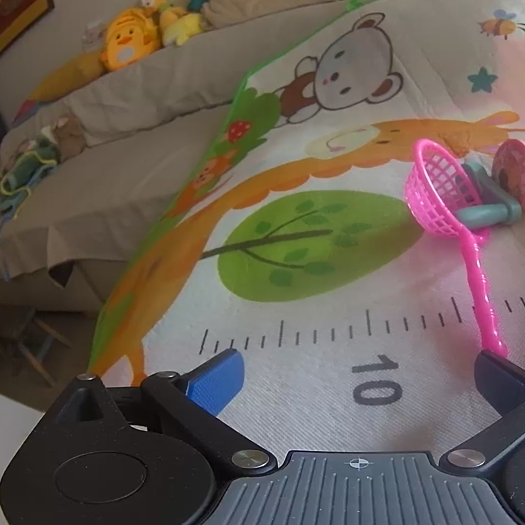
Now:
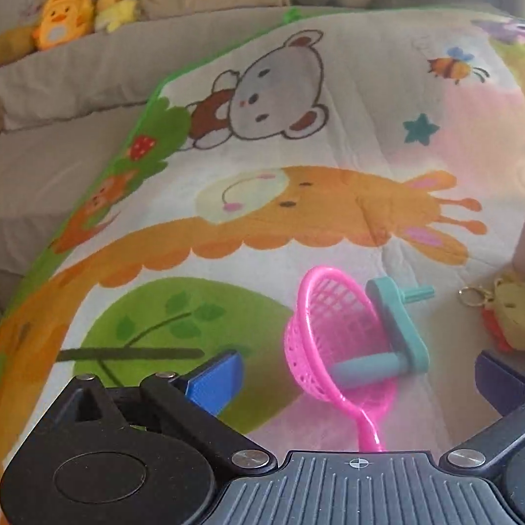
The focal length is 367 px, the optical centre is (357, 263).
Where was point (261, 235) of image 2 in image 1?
[366, 160]
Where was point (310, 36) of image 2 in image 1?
[374, 18]
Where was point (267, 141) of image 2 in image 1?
[353, 108]
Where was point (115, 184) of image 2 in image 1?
[219, 162]
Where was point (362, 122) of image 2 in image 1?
[433, 81]
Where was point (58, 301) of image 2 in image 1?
[193, 229]
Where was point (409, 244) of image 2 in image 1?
[485, 155]
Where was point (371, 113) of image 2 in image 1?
[439, 73]
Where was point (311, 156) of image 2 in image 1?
[395, 113]
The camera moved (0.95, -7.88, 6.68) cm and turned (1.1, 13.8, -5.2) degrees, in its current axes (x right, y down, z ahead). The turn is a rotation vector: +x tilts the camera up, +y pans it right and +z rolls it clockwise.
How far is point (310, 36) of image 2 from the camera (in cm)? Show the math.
In image 1: (374, 18)
Lens distortion: too large to triangulate
Depth ~ 51.5 cm
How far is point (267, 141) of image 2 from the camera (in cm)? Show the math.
In image 1: (353, 108)
Lens distortion: too large to triangulate
Depth ~ 50.4 cm
